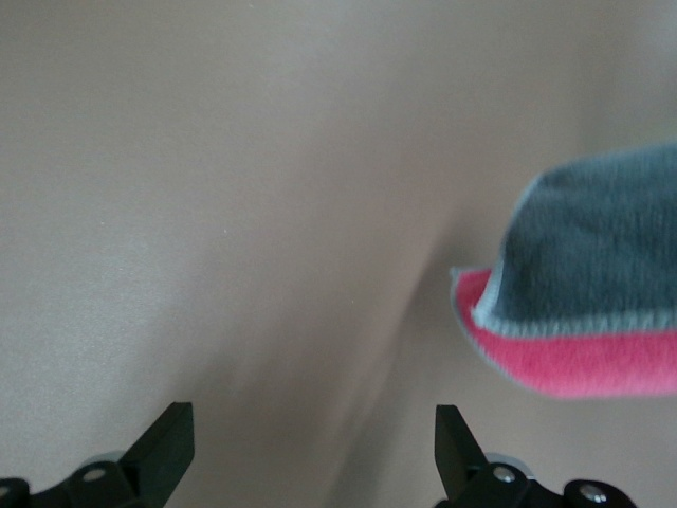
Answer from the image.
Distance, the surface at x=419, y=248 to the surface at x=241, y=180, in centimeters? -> Around 14.3 centimeters, point to point.
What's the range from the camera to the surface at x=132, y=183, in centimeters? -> It's 25.1 centimeters away.
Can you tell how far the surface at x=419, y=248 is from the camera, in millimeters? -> That's 320 millimeters.
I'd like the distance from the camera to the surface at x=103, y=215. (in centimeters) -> It's 24.2 centimeters away.
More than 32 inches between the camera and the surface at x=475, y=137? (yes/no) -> No.
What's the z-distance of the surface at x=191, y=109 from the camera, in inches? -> The depth is 10.8 inches.
